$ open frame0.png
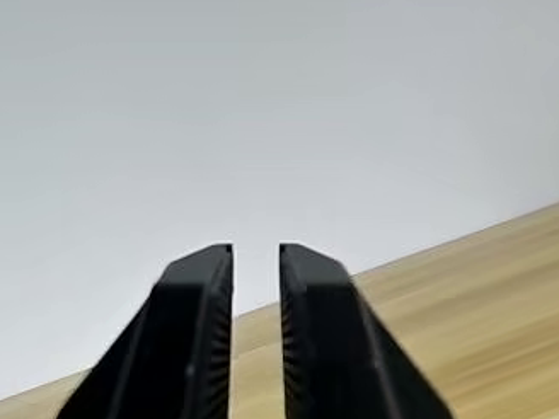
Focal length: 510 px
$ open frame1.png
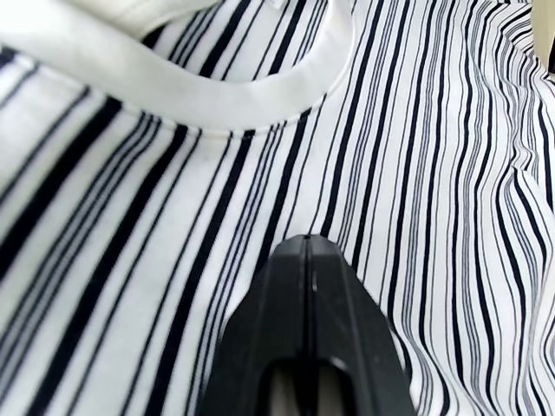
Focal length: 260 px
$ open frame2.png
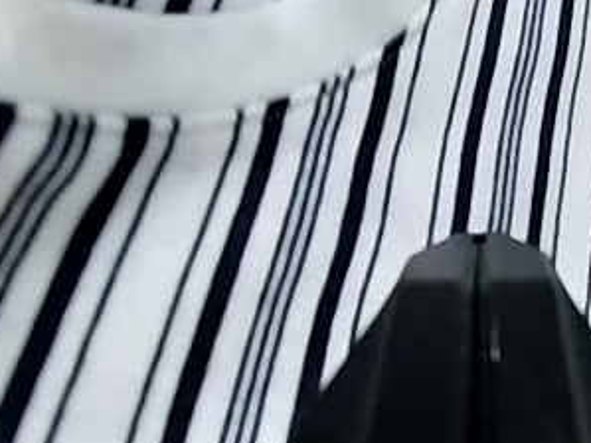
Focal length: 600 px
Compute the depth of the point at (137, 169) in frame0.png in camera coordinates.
roughly 66.1cm
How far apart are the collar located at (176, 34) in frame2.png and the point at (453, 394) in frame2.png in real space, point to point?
roughly 10.2cm
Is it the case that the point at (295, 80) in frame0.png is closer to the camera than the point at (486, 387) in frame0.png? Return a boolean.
false
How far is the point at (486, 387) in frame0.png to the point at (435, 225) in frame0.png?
roughly 39.6cm
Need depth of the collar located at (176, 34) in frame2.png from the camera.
roughly 13.4cm
